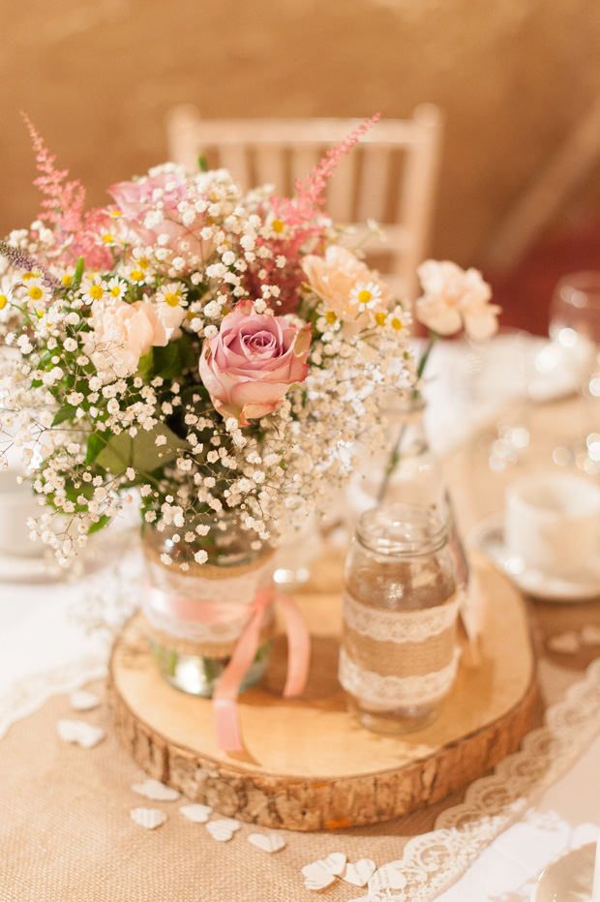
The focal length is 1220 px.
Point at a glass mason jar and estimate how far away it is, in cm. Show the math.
Position in the image: (399, 618)
Edges: (395, 733), (405, 504)
Span in the image = √((405 − 395)² + (733 − 504)²) = 229 px
Actual span ≈ 14.6 cm
Depth = focal length × actual span / span in the image = 1220 × 14.6 / 229 = 77.8 cm
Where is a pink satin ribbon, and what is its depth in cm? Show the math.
Position in the image: (243, 650)
Edges: (225, 602), (241, 749)
Span in the image = √((241 − 225)² + (749 − 602)²) = 148 px
Actual span ≈ 9.9 cm
Depth = focal length × actual span / span in the image = 1220 × 9.9 / 148 = 81.6 cm
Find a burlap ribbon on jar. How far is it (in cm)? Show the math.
Position in the image: (224, 626)
Edges: (150, 549), (287, 696)
Span in the image = √((287 − 150)² + (696 − 549)²) = 201 px
Actual span ≈ 13.4 cm
Depth = focal length × actual span / span in the image = 1220 × 13.4 / 201 = 81.3 cm
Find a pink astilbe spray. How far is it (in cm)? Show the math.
Position in the image: (301, 225)
Edges: (255, 295), (376, 113)
Span in the image = √((376 − 255)² + (295 − 113)²) = 219 px
Actual span ≈ 14.0 cm
Depth = focal length × actual span / span in the image = 1220 × 14.0 / 219 = 78.0 cm
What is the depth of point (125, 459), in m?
0.74
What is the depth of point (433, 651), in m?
0.78
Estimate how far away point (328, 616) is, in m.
0.92
